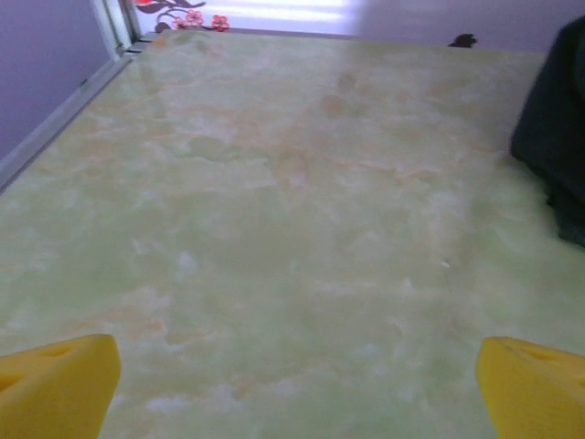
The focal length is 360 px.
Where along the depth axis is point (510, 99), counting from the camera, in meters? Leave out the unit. 0.309
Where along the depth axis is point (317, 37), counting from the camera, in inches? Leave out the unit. 16.4
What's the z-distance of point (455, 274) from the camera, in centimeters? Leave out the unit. 18.6
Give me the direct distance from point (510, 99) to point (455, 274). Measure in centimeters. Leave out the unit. 20.9
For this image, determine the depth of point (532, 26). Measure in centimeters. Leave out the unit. 38.4
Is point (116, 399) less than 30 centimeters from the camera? Yes.
